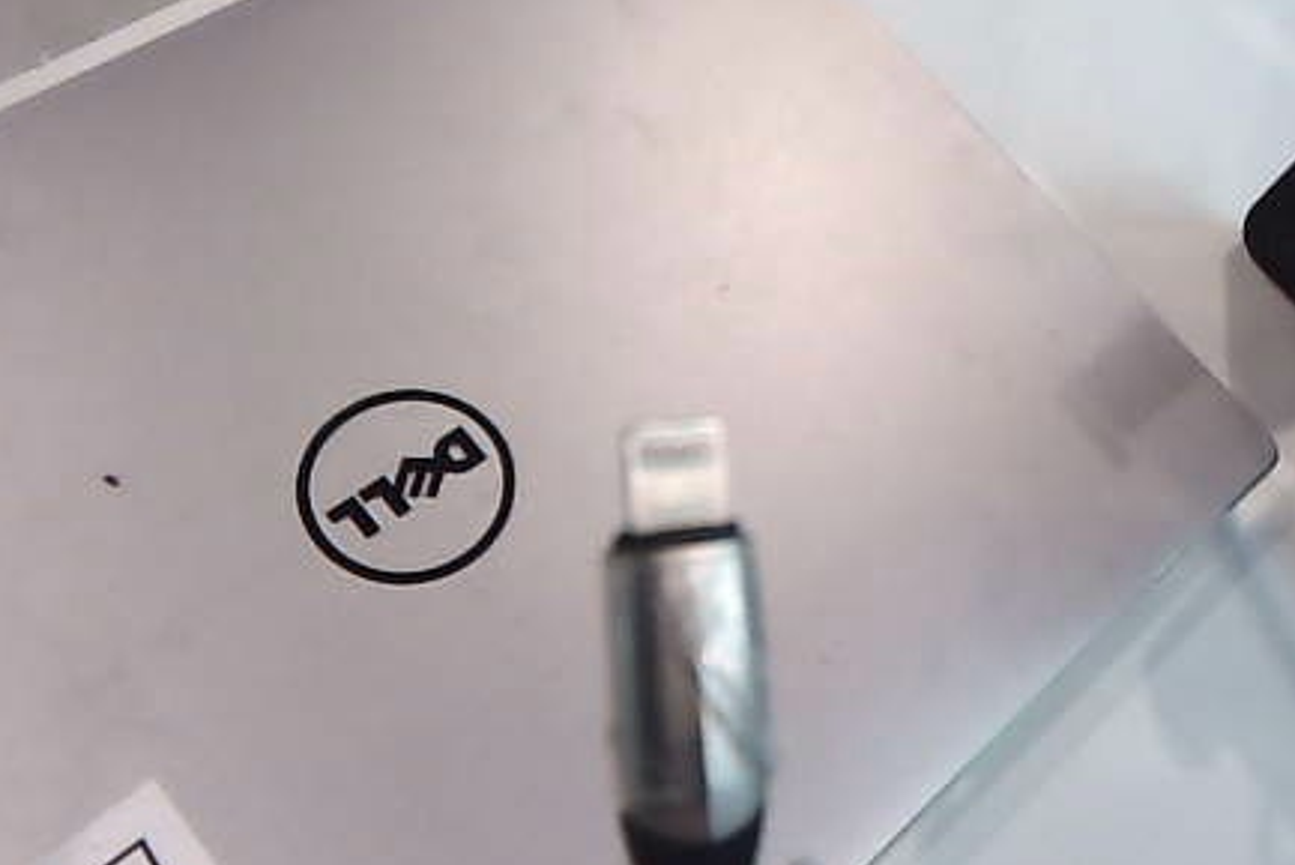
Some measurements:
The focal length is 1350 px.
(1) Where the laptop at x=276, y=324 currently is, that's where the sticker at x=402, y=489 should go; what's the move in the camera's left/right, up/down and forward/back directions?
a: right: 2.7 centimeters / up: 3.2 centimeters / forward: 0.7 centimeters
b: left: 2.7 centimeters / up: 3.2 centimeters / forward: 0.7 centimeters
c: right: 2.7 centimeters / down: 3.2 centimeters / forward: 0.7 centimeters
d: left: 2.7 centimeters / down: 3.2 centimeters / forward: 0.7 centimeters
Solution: b: left: 2.7 centimeters / up: 3.2 centimeters / forward: 0.7 centimeters
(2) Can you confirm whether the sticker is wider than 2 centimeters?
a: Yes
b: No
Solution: a: Yes
